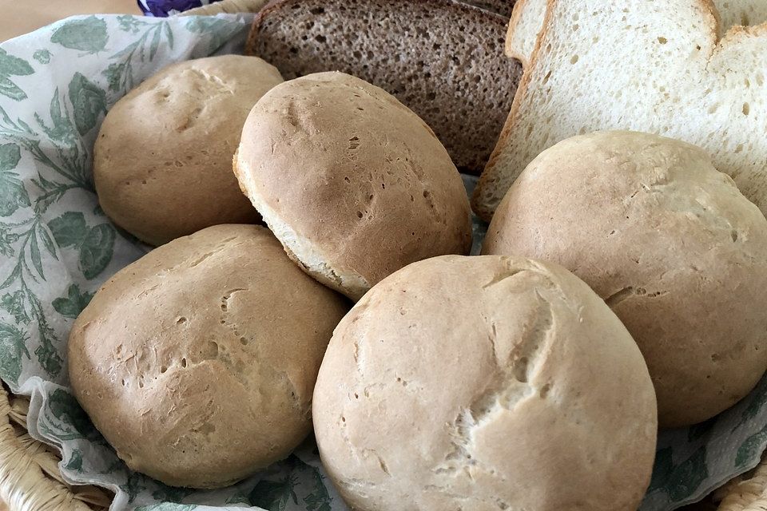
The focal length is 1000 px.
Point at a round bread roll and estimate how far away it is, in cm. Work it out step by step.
Pixel: (203, 357)
Edges: (112, 443), (299, 271)
Size in pixels = √((299 - 112)² + (443 - 271)²) = 254 px
Real size ≈ 9.0 cm
Distance from the camera = focal length · real size / size in pixels = 1000 · 9.0 / 254 = 35.4 cm
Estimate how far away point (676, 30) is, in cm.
39.9
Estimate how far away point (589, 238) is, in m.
0.344
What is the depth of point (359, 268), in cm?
36.1
